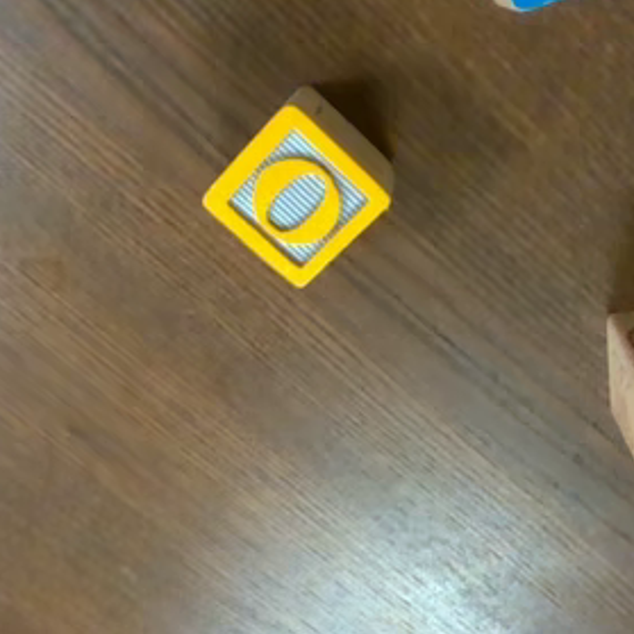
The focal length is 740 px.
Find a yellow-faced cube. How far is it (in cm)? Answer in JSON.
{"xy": [296, 196], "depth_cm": 15.9}
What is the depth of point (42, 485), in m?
0.242
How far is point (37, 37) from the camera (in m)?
0.184
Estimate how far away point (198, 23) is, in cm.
17.7
